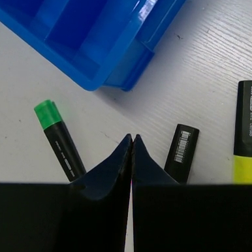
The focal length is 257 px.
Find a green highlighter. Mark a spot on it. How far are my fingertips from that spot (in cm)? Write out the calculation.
Where the fingertips would meet: pixel (132, 140), depth: about 14.9 cm
Green highlighter: pixel (59, 137), depth: about 31.1 cm
Forward = object depth - fingertip depth = 31.1 - 14.9 = 16.2 cm
Right of the fingertips: about -9.6 cm
Down from the fingertips: about 1.5 cm
Distance = sqrt(forward^2 + right^2 + down^2) = sqrt(16.2^2 + (-9.6)^2 + 1.5^2) = 18.9 cm
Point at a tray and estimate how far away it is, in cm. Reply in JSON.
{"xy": [98, 23], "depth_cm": 30.2}
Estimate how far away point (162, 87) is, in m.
0.282
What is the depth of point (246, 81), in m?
0.245
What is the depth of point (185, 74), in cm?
27.4
